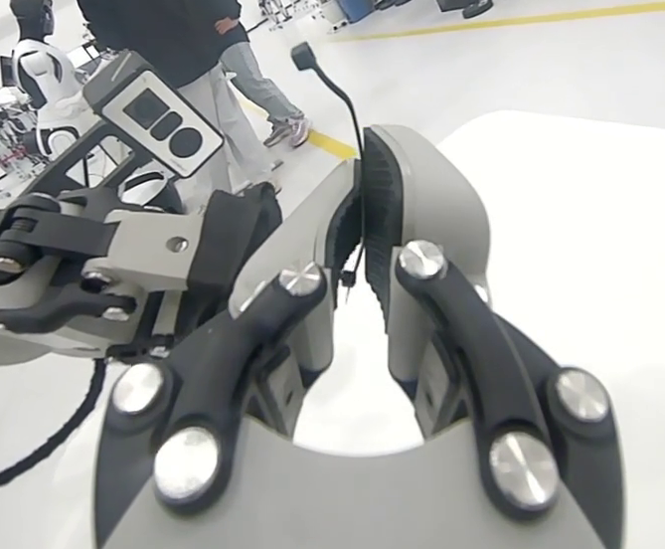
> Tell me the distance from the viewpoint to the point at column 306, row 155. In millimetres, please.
2609 mm
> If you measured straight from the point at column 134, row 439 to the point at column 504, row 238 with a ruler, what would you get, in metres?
0.35 m
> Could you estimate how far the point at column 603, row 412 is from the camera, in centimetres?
7 cm
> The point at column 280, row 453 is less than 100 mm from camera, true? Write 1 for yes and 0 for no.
1
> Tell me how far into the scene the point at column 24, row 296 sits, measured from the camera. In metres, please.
0.17 m
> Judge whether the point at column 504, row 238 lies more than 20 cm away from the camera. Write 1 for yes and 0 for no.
1
